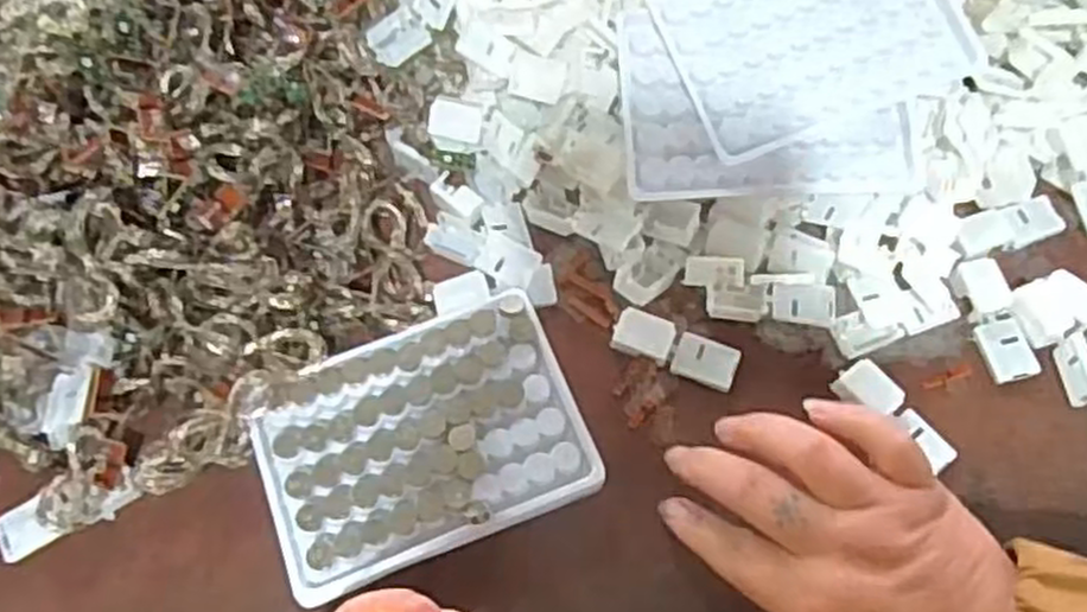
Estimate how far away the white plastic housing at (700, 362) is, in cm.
39.2
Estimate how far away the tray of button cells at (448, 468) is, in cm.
37.9
